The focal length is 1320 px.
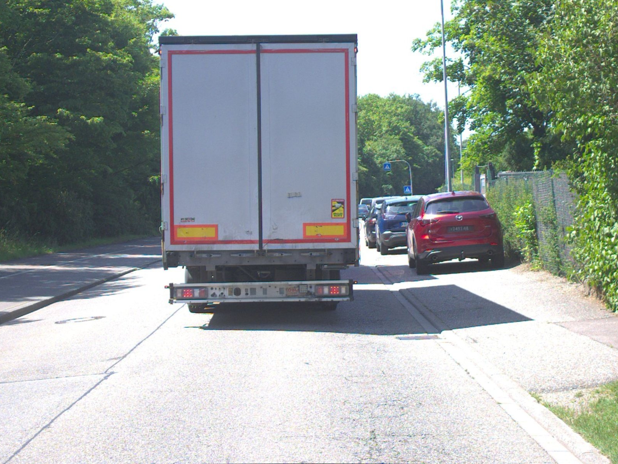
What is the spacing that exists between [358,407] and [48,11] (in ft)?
131

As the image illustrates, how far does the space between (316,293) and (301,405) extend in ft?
21.7

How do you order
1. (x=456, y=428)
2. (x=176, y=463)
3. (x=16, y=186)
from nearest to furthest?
1. (x=176, y=463)
2. (x=456, y=428)
3. (x=16, y=186)

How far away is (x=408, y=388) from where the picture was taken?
447 inches

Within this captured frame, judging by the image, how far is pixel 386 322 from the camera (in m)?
18.1

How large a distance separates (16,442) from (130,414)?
1.20 meters

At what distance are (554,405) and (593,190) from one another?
764 cm

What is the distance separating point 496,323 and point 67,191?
3962 cm

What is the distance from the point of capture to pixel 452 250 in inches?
1065

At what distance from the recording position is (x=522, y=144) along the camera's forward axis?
162ft

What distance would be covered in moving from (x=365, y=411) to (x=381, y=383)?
163 centimetres

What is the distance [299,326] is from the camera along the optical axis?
17.3 metres

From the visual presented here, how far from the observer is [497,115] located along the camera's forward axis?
180ft

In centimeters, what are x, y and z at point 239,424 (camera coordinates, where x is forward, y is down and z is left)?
(949, 137, 50)

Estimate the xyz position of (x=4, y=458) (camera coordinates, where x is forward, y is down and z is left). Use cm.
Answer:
(825, 140, 190)

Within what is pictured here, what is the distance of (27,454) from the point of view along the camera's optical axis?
8.37 meters

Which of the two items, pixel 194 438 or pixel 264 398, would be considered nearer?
pixel 194 438

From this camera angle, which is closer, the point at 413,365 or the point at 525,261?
the point at 413,365

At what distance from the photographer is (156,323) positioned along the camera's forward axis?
1850cm

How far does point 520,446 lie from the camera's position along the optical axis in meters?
8.72

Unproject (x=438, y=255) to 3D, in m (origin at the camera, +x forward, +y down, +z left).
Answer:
(27.19, 0.47, -2.67)

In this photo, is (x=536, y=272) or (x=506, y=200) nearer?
(x=536, y=272)

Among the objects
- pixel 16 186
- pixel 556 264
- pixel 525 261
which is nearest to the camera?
pixel 556 264
